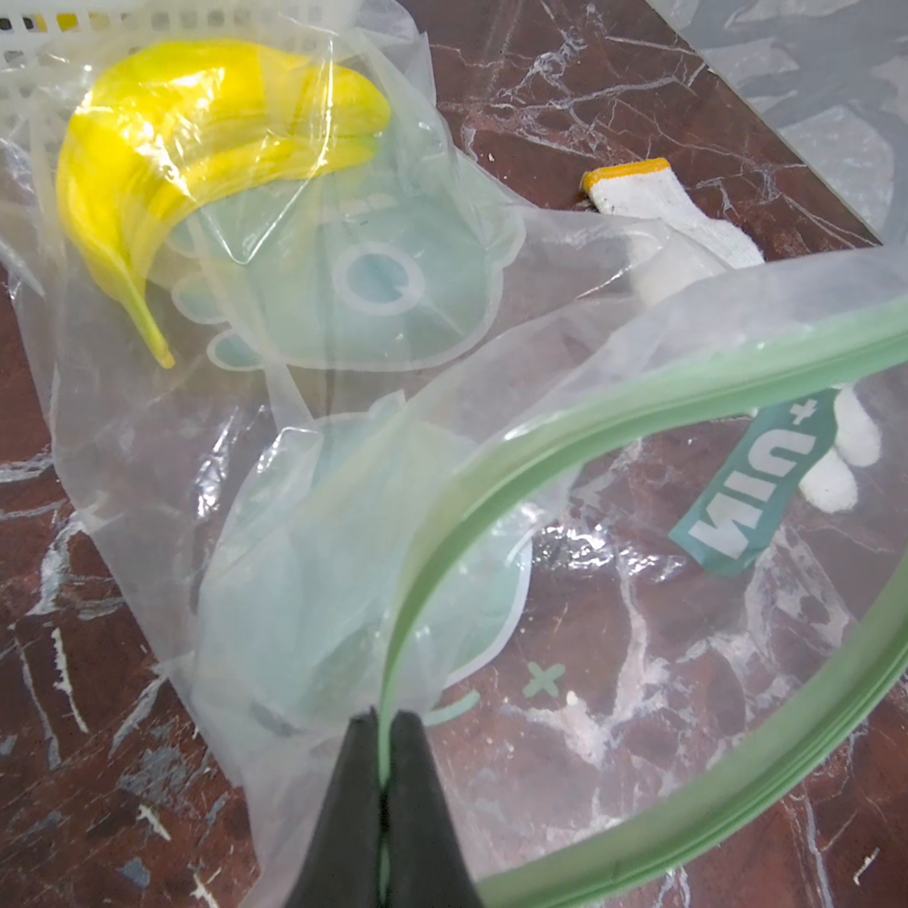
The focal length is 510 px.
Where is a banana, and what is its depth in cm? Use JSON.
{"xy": [200, 121], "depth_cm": 18.7}
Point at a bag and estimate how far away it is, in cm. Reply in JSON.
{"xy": [679, 600], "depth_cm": 21.5}
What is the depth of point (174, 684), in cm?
16.6
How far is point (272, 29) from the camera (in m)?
0.207
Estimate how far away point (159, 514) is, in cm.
18.4
